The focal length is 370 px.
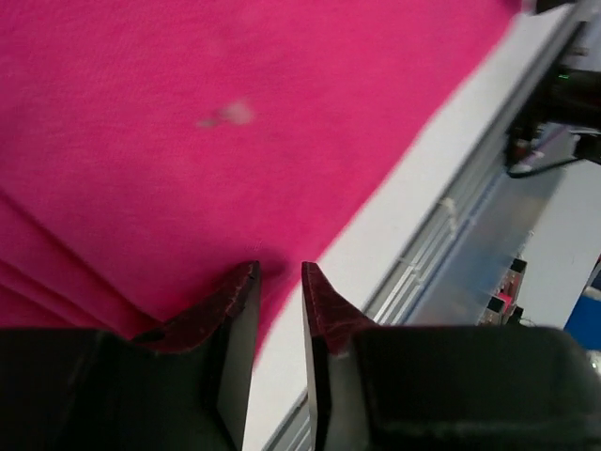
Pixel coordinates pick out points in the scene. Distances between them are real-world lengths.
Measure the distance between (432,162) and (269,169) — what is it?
0.184 meters

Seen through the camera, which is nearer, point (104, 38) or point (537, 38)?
point (104, 38)

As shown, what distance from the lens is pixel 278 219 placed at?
0.155 m

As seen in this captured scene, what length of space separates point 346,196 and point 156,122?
0.103 m

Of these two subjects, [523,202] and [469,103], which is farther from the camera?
[523,202]

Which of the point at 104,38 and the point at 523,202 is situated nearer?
the point at 104,38

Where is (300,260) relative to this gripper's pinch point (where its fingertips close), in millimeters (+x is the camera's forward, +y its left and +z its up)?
(26, -9, 2)

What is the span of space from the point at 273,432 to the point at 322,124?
0.217 metres

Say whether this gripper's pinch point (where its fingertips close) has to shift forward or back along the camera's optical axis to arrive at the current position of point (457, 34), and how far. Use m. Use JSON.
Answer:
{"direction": "forward", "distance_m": 0.050}

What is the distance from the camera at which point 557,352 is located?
0.108 feet

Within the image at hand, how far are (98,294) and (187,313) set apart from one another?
36 mm

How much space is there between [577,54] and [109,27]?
0.604 m

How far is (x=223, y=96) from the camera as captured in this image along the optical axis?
11.6cm

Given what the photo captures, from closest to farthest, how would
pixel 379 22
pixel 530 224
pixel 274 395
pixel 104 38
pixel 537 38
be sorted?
pixel 104 38
pixel 379 22
pixel 274 395
pixel 537 38
pixel 530 224

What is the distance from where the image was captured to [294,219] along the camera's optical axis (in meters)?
0.161

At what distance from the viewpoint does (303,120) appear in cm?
14.3

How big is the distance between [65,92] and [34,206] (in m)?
0.028

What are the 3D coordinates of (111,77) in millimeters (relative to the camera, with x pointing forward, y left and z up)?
(92, 46, 38)

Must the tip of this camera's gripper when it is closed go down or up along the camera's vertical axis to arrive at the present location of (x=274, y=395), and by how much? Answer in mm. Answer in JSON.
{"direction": "down", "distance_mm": 91}

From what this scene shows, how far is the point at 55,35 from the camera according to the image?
82 millimetres

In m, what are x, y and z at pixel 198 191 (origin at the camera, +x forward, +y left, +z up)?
(0.122, 0.031, 0.012)

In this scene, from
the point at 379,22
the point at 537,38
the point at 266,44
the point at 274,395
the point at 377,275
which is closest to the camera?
the point at 266,44

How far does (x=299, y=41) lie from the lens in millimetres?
128

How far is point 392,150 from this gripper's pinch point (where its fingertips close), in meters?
0.095

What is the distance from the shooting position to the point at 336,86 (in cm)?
14.8

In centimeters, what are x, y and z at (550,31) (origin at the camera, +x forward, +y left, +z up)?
(38.0, -26.8, 20.6)

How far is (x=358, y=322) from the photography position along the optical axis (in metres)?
0.085
